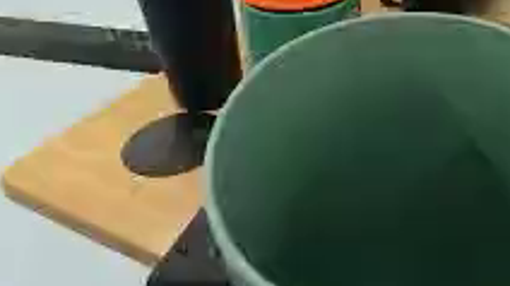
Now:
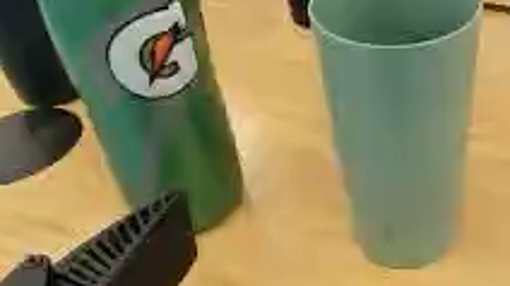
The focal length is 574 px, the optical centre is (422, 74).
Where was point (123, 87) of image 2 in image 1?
hidden
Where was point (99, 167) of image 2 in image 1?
hidden
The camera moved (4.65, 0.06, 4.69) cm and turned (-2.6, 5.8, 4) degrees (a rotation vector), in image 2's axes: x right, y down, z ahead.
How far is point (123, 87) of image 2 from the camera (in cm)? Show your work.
Match in image 1: hidden, so can't triangulate
Estimated depth ≈ 29.5 cm
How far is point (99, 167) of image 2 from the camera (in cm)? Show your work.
Match in image 1: hidden, so can't triangulate
Estimated depth ≈ 41.3 cm
